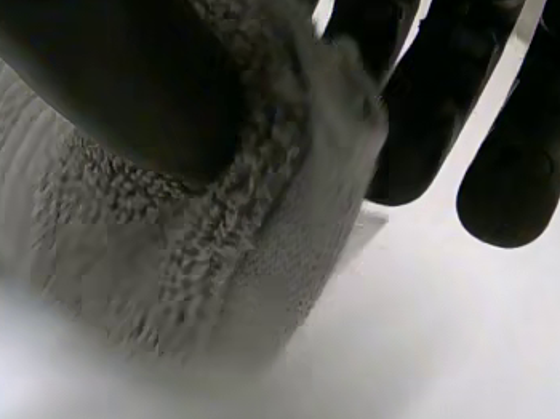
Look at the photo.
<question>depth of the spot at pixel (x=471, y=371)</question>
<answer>29.3 cm</answer>
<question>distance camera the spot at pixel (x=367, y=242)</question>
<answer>32.7 cm</answer>
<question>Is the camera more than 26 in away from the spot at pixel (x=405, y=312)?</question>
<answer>Nope</answer>
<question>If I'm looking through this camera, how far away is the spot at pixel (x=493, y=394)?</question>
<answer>28.8 cm</answer>
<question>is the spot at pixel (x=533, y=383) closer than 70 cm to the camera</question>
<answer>Yep</answer>
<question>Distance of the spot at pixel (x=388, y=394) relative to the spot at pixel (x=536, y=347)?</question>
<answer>10.5 cm</answer>
